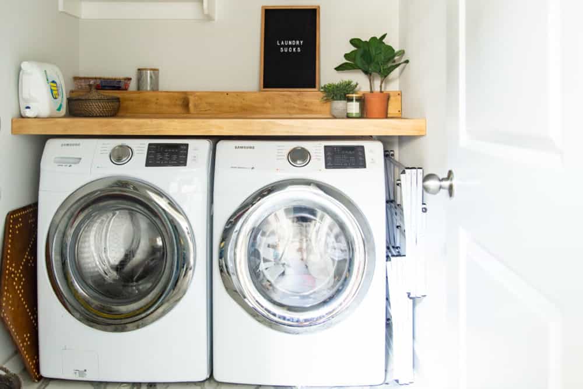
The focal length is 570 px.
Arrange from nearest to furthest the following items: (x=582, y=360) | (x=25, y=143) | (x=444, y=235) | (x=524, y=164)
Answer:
(x=582, y=360), (x=524, y=164), (x=444, y=235), (x=25, y=143)

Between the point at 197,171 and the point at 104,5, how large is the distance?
1.24 metres

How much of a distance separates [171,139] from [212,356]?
86 centimetres

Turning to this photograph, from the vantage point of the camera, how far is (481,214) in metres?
0.99

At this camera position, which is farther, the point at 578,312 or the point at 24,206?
the point at 24,206

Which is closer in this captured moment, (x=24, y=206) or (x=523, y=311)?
(x=523, y=311)

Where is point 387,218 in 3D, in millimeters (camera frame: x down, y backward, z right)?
(110, -2531, 429)

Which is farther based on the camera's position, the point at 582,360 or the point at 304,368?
the point at 304,368

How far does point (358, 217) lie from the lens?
2084 mm

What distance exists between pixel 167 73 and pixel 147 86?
0.54ft

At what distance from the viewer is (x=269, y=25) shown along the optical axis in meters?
2.77

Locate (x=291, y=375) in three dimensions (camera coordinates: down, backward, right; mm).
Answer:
(685, -2139, 1)

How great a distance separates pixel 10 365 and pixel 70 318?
345 millimetres

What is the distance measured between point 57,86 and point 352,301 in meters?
1.50

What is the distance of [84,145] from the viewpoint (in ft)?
7.16

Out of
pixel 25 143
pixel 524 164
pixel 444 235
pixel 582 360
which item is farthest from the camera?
pixel 25 143

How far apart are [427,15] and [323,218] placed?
87 cm

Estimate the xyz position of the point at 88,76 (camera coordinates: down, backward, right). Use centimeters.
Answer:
(-59, -284, -102)

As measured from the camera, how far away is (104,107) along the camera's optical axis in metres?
2.39

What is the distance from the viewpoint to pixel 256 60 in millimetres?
2807

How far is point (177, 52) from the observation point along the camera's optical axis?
2.82 m

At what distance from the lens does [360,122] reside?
2.17m

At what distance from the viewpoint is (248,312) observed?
82.6 inches
